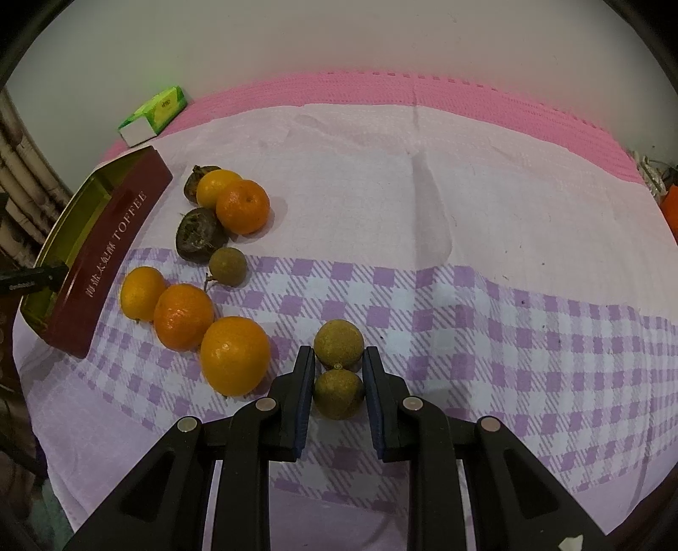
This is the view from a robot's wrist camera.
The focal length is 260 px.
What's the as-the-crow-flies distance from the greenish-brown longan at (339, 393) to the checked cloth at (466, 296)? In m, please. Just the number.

0.082

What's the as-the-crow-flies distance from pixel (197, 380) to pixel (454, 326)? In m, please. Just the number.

0.146

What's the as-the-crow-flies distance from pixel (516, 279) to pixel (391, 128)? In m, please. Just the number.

0.190

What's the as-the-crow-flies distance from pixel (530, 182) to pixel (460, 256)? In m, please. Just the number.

0.140

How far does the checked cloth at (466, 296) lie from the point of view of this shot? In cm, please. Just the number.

12.6

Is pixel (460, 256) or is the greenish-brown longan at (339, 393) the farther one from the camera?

pixel (460, 256)

